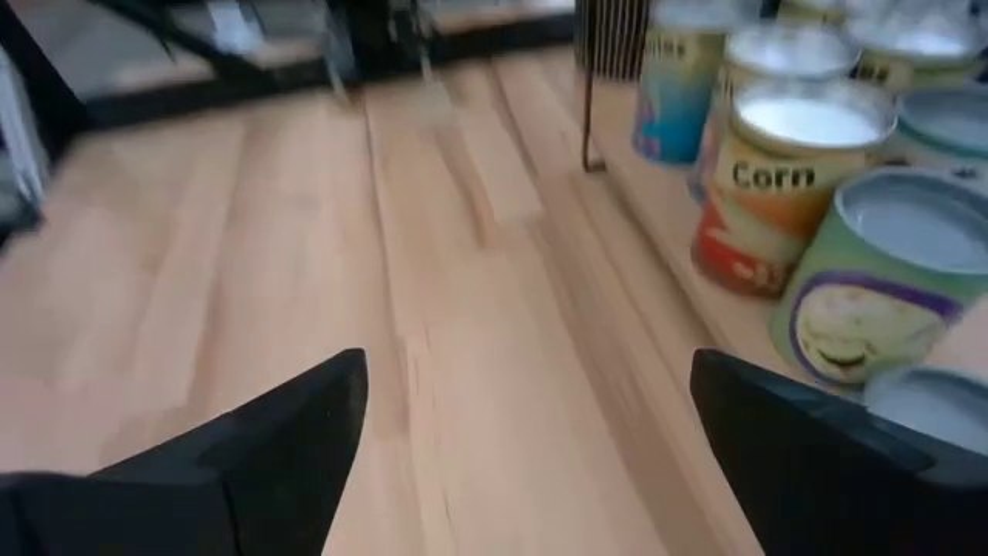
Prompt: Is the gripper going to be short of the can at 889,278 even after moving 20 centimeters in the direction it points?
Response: no

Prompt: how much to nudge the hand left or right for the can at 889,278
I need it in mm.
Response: 144 millimeters right

